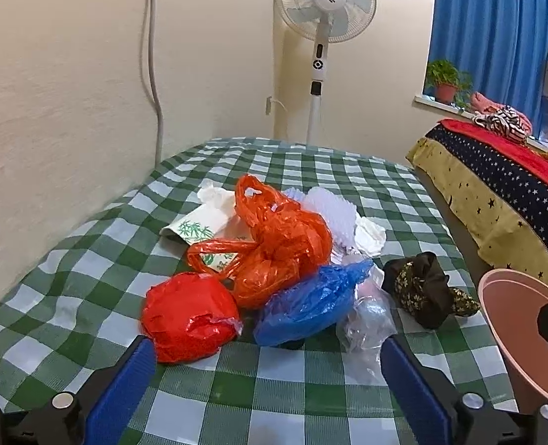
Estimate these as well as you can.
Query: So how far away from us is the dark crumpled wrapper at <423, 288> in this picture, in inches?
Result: about 9.0 inches
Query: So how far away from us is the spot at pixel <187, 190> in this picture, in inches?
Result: about 16.1 inches
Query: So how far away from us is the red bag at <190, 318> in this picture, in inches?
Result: about 7.5 inches
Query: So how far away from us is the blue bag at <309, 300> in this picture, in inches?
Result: about 6.8 inches
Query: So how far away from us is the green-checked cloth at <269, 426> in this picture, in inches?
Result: about 5.9 inches
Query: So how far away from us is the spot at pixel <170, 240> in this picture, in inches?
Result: about 12.1 inches
